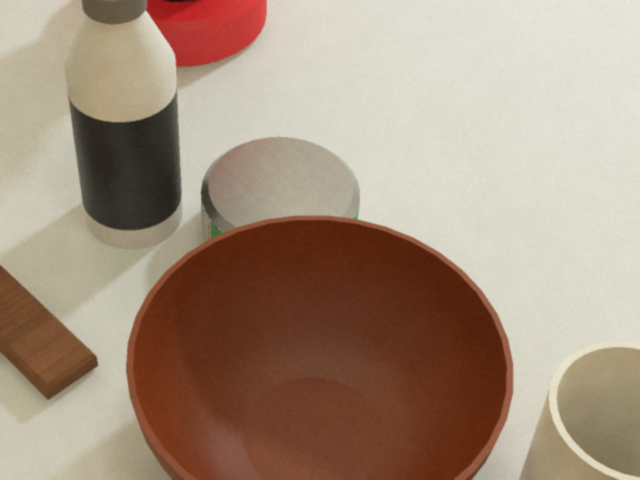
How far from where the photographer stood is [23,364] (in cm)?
56.3

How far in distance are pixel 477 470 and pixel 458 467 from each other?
33 millimetres

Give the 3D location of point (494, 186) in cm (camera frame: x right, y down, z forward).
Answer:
(10.1, -3.1, 68.0)

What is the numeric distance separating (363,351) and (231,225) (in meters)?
0.094

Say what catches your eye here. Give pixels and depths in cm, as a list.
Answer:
- bowl (318, 358): 58.1 cm

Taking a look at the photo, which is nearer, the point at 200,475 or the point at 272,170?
the point at 200,475

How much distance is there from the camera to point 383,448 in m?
0.550

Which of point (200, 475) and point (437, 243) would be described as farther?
point (437, 243)

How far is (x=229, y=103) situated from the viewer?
2.355 feet

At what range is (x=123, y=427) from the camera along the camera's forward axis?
1.821 feet

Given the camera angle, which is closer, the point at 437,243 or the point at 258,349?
the point at 258,349

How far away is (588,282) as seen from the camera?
0.633 meters

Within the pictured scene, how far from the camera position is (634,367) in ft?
1.624

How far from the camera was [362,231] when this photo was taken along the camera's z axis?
56.3 centimetres

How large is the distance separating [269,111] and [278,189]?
0.109 metres

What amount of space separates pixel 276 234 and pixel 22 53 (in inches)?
10.58

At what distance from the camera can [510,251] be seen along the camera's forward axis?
64.6cm

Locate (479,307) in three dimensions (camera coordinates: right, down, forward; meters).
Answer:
(0.073, 0.031, 0.536)
